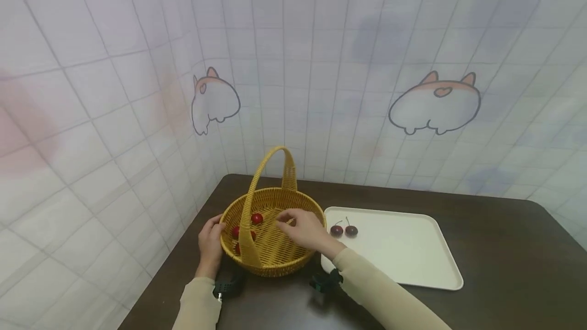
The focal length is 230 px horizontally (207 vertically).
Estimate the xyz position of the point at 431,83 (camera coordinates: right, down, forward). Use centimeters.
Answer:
(32.1, -21.4, 53.4)

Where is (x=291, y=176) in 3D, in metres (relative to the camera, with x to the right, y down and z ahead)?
(-0.008, 0.034, 0.609)

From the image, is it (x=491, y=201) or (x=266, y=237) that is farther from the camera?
(x=491, y=201)

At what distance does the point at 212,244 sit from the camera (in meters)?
0.494

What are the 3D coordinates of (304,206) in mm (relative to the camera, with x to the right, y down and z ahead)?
(29, 125, 628)

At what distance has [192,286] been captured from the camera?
0.439 metres

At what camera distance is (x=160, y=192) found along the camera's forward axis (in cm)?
47.0

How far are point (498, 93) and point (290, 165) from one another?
519 mm

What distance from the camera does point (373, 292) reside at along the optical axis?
0.370 metres

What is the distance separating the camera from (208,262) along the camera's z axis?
47.9 cm

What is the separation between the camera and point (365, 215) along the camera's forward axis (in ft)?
2.117

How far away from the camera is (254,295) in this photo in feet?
1.650

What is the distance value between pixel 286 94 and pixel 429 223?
1.782ft

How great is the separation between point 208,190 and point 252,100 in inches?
13.31

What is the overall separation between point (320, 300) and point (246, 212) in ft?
0.917

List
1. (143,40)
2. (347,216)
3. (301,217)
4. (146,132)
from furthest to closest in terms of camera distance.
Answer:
1. (347,216)
2. (301,217)
3. (146,132)
4. (143,40)

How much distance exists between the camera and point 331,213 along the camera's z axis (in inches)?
26.20

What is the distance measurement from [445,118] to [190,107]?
627 mm

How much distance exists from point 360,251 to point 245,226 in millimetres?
328

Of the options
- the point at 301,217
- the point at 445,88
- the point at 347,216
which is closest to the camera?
the point at 301,217

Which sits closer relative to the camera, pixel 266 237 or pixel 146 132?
pixel 146 132

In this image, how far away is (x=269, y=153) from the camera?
0.430m
